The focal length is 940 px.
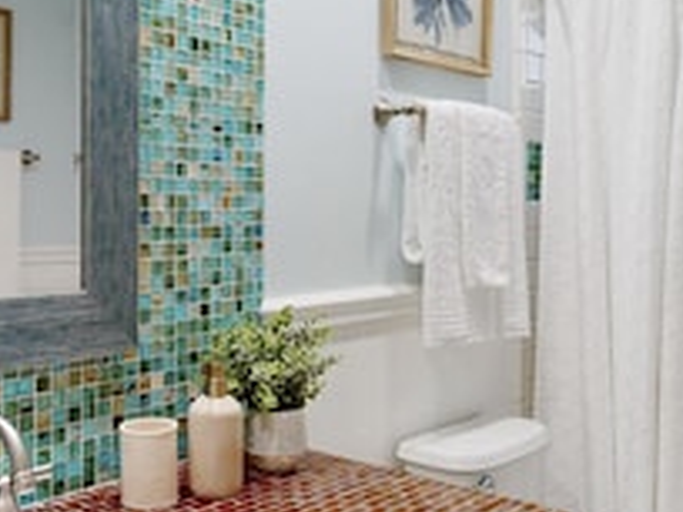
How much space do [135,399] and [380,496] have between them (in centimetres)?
40

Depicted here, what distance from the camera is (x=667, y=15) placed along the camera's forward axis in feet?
6.96

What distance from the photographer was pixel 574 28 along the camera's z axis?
229 centimetres

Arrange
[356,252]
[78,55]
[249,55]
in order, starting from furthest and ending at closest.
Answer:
[356,252] → [249,55] → [78,55]

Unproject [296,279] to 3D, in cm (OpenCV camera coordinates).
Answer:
(-9, 4, 177)

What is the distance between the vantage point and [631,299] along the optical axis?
218cm

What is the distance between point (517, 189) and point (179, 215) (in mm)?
950

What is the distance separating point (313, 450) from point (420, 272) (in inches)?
20.0

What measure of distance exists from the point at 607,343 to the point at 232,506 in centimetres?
118

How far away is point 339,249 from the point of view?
188cm

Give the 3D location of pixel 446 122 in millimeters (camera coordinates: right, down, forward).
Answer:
(218, -286, 1990)

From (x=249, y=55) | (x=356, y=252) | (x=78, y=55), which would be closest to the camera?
(x=78, y=55)

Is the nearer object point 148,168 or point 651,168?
point 148,168

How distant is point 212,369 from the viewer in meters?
1.45

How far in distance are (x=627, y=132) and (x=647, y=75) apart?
14 cm

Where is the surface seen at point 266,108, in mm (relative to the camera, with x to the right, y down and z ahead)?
(-139, -267, 1674)

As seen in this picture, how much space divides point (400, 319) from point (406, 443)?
0.26 meters

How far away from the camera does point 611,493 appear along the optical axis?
2.24 meters

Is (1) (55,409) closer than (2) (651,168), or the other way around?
(1) (55,409)

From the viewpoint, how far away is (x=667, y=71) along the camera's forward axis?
7.01ft

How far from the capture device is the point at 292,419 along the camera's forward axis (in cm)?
151

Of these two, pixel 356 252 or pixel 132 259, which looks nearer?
pixel 132 259

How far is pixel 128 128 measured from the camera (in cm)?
139
